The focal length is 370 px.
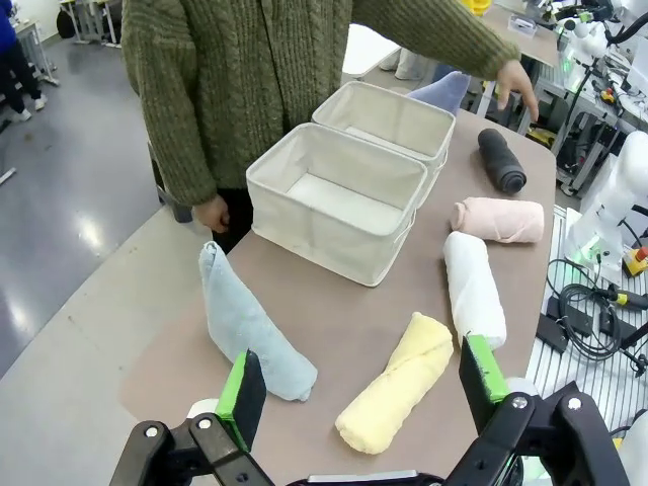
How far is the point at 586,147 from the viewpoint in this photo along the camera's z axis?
6.925 feet

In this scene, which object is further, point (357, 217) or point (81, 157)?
point (81, 157)

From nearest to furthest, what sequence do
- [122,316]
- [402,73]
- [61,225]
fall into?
[122,316], [61,225], [402,73]

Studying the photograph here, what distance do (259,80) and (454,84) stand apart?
552mm

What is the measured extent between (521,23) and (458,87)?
1.98 metres

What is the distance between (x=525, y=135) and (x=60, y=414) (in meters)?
3.23

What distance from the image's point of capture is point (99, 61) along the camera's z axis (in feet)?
10.90

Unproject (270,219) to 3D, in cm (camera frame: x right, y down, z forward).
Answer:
(-9.2, -5.0, 66.4)

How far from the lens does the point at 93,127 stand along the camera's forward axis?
247.5cm

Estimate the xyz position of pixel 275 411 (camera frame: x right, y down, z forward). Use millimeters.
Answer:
(-69, 250, 517)

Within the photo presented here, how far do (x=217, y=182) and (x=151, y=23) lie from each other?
1.244 ft

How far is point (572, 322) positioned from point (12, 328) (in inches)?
93.38

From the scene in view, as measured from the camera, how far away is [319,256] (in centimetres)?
66.6

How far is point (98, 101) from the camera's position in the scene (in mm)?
2719

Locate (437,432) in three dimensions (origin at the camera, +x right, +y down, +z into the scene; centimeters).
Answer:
(18.1, 29.0, 50.2)

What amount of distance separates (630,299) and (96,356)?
2.01m

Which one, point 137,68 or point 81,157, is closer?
point 137,68

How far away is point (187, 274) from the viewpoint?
5.513 ft

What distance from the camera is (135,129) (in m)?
2.44

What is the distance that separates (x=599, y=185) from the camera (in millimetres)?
1876

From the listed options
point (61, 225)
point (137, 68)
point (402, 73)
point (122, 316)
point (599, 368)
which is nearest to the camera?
point (137, 68)

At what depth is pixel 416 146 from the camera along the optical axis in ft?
2.93

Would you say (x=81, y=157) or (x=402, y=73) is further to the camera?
(x=402, y=73)
